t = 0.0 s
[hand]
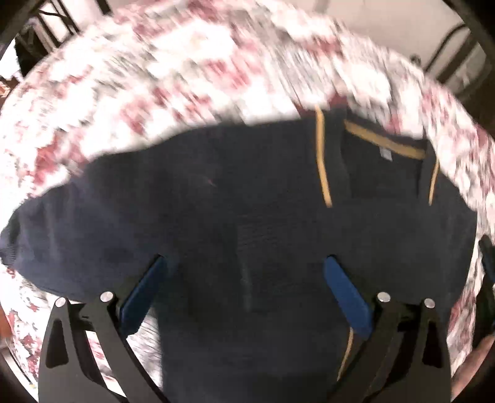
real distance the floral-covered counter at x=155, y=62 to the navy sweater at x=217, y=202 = 7 in
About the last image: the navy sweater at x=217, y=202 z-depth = 6 in
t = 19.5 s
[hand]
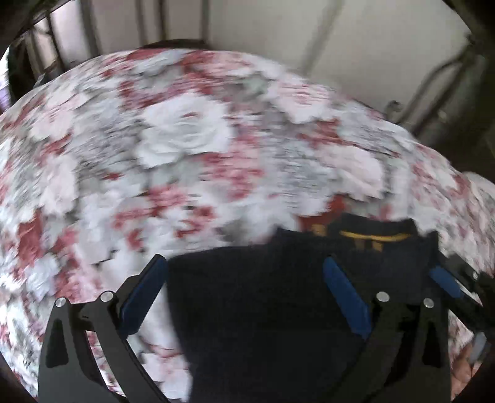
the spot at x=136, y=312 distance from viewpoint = 3 in
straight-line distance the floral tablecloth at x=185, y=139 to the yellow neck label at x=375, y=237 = 8 in
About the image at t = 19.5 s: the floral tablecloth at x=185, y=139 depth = 7 in
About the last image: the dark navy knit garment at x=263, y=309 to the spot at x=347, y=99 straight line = 11 in
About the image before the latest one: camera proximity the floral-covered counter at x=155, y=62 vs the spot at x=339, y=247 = the spot at x=339, y=247
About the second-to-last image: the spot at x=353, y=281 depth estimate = 3 in
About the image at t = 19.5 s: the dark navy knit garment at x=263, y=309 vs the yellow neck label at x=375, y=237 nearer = the dark navy knit garment
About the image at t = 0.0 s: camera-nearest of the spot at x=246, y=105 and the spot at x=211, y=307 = the spot at x=211, y=307
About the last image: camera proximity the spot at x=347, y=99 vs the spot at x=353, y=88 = the spot at x=347, y=99
